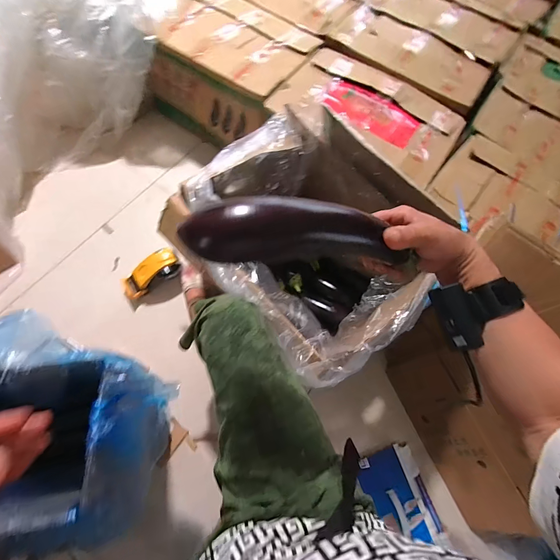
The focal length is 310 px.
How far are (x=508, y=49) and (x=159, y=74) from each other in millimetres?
1129

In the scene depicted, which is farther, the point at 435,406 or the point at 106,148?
the point at 106,148

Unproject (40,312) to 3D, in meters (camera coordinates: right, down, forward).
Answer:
(-0.658, 0.090, 0.843)

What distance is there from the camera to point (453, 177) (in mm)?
754

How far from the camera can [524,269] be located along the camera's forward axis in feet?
1.901

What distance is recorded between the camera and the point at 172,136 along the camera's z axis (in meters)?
1.192

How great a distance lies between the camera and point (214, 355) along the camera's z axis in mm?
417

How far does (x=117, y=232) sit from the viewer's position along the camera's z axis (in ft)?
3.335

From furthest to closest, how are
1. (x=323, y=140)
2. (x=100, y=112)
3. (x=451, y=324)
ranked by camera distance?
1. (x=100, y=112)
2. (x=323, y=140)
3. (x=451, y=324)

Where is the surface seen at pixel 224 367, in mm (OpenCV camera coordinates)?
(-74, 116, 407)

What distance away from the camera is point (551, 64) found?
95.1 centimetres

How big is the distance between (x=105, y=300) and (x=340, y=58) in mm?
991

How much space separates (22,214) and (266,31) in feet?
3.223

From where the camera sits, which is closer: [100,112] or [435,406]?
[435,406]

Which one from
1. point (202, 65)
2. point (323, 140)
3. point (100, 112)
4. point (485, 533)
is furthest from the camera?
point (100, 112)

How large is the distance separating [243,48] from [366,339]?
92.5cm

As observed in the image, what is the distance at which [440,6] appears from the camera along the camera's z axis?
1054 millimetres

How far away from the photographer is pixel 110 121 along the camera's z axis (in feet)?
3.558

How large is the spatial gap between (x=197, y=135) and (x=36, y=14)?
20.78 inches

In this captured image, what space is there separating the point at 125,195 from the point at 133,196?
2.3 centimetres

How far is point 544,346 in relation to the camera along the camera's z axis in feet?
1.012

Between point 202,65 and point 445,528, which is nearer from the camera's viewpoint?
point 445,528

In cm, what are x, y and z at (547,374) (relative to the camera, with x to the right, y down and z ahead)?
(26.0, 9.2, 29.9)
